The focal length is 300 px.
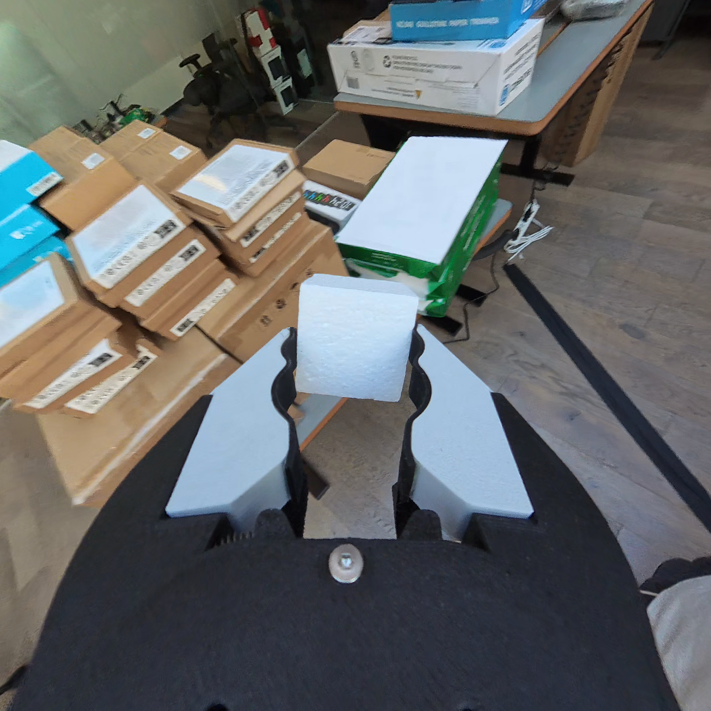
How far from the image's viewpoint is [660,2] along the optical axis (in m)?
2.078

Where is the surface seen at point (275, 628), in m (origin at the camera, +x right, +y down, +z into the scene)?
(-0.012, 0.040, 0.043)

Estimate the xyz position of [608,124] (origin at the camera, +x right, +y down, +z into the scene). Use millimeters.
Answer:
(1689, -1545, 1993)

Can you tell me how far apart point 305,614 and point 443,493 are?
3.5 cm

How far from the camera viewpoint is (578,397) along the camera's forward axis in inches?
50.02

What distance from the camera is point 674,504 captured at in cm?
103.8

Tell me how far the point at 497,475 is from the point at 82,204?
625 mm

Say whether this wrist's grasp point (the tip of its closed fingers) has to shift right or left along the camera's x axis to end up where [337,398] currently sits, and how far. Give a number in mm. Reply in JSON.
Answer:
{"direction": "left", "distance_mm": 46}

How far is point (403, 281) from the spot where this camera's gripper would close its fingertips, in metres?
0.624

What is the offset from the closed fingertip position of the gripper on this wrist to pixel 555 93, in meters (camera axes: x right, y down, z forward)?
(0.537, -0.689, 0.648)

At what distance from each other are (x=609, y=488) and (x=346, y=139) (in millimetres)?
3134

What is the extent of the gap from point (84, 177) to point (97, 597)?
0.591 metres

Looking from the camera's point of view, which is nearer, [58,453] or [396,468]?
[58,453]

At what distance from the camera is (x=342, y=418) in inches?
58.48

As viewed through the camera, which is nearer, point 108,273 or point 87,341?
point 108,273

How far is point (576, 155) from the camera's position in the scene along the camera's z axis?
71.62 inches

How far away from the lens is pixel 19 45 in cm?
153.7

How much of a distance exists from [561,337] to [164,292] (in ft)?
5.191

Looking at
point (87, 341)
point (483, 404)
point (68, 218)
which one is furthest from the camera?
point (68, 218)

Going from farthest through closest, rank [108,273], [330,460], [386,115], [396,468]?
[330,460] → [396,468] → [386,115] → [108,273]

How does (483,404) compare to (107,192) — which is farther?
(107,192)

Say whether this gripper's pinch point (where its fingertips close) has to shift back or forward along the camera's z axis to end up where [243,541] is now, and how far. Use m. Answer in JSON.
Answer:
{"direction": "back", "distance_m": 0.099}

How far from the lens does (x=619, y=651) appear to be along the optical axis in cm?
4.4

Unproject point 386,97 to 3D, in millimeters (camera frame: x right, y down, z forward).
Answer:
(106, -871, 1009)

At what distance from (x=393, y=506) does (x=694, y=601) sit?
37.29 inches

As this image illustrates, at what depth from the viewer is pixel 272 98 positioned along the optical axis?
10.577 feet

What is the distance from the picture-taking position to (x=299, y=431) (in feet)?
2.426
